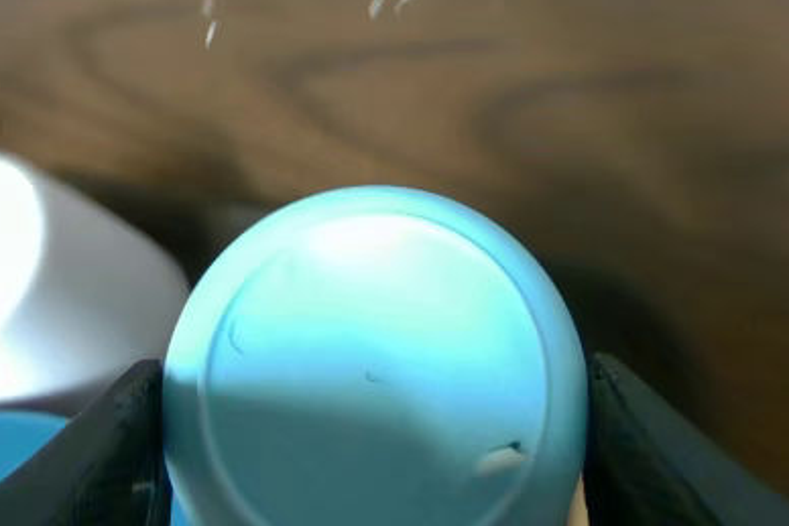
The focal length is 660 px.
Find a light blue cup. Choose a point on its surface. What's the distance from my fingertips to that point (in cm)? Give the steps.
Where the fingertips would meet: pixel (383, 416), depth ~ 9.5 cm
Light blue cup: pixel (375, 362), depth ~ 8.2 cm
Ahead = object depth - fingertip depth = 8.2 - 9.5 = -1.3 cm
Right of the fingertips ~ -0.1 cm
Down from the fingertips ~ -1.1 cm
Total distance = sqrt(ahead**2 + right**2 + down**2) = sqrt((-1.3)**2 + (-0.1)**2 + (-1.1)**2) = 1.7 cm
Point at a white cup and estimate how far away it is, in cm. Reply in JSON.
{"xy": [13, 295], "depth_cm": 16.4}
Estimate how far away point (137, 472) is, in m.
0.08
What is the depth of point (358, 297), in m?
0.09
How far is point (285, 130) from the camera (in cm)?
28.5
